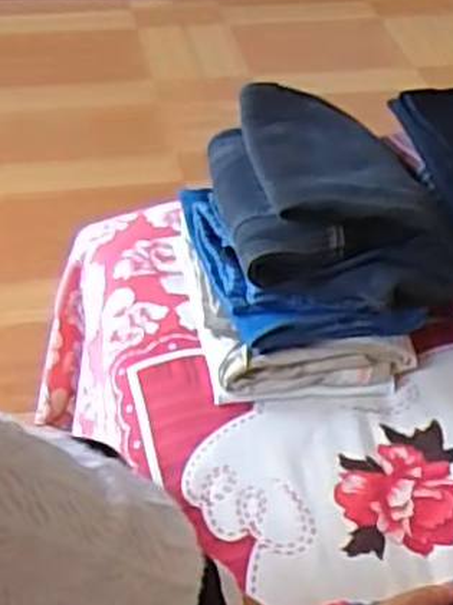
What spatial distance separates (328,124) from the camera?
2.452 ft

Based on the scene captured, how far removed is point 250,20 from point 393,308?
144.2 centimetres

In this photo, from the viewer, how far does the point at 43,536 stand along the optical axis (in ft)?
1.19

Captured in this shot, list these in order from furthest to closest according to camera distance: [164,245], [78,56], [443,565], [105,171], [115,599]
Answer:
[78,56]
[105,171]
[164,245]
[443,565]
[115,599]

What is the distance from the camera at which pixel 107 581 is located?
0.39 m

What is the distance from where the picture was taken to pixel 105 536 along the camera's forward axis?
1.270ft

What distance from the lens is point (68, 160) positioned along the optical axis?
157.5 centimetres

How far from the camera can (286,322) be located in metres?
0.68

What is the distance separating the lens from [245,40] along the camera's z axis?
77.07 inches

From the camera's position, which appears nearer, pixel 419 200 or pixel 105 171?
pixel 419 200

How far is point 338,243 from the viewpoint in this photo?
66.8cm

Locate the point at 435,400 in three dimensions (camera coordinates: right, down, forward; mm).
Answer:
(161, 76, 692)

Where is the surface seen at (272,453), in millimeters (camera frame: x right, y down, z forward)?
(34, 111, 652)

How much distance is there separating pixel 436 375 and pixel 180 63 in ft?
4.25

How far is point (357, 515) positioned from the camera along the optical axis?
2.041 feet

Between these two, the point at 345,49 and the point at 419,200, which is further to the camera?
the point at 345,49

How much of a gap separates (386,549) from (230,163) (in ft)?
1.09

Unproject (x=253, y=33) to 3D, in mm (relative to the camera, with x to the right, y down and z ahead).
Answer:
(60, -596, 1965)

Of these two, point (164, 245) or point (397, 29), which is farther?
point (397, 29)

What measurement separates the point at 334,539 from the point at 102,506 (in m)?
0.26

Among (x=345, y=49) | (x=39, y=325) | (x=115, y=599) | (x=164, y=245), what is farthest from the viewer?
(x=345, y=49)

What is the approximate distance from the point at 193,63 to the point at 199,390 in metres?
1.31

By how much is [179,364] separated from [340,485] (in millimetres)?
161
